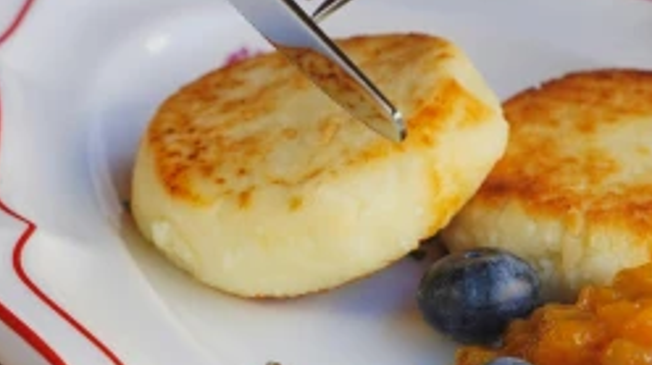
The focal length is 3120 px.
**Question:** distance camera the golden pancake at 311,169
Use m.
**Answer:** Approximately 0.516 m.

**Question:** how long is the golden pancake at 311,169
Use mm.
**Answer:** Approximately 64 mm.

